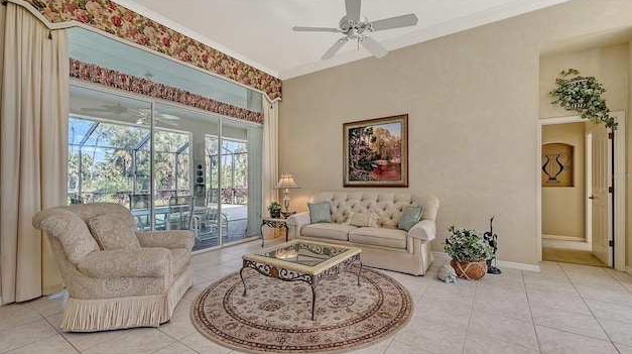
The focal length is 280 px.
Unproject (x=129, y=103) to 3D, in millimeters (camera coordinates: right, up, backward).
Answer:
(-2556, 1007, -3787)

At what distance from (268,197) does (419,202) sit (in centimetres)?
295

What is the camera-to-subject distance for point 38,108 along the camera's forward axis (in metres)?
2.82

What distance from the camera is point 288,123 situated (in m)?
5.89

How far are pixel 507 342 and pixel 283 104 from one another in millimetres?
5235

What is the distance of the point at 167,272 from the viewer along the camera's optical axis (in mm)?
2302

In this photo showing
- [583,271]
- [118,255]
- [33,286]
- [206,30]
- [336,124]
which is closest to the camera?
[118,255]

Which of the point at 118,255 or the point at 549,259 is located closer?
the point at 118,255

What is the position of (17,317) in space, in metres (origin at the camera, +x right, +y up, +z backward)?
(-2.63, -1.23, -2.44)

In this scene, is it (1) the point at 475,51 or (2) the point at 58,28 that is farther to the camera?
(1) the point at 475,51

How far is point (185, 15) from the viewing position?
3.82m

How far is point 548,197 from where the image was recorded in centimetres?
561

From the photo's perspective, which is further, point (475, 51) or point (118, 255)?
point (475, 51)

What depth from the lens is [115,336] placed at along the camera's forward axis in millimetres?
2119

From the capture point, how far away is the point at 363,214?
4.25 metres

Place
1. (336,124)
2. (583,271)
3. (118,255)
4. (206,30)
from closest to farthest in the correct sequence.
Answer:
1. (118,255)
2. (583,271)
3. (206,30)
4. (336,124)

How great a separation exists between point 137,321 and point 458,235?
343cm

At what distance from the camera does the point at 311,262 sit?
8.44ft

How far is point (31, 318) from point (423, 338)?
331 centimetres

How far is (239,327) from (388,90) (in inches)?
159

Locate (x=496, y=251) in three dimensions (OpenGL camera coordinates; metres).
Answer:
(2.46, -1.02, -3.82)

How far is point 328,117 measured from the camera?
534 cm

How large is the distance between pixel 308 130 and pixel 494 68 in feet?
10.5
